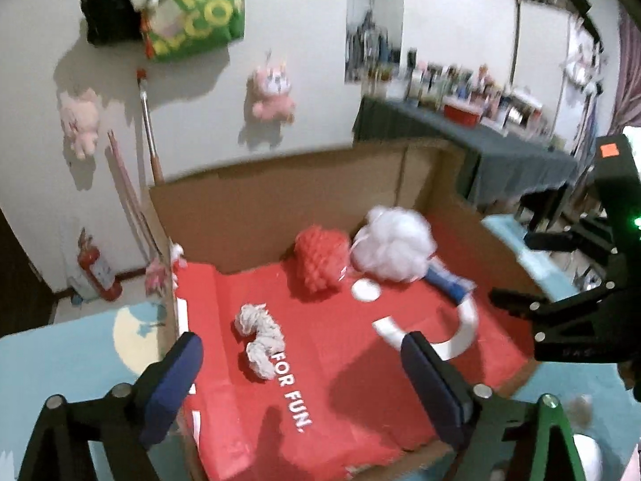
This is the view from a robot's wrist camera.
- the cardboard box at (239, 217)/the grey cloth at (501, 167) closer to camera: The cardboard box
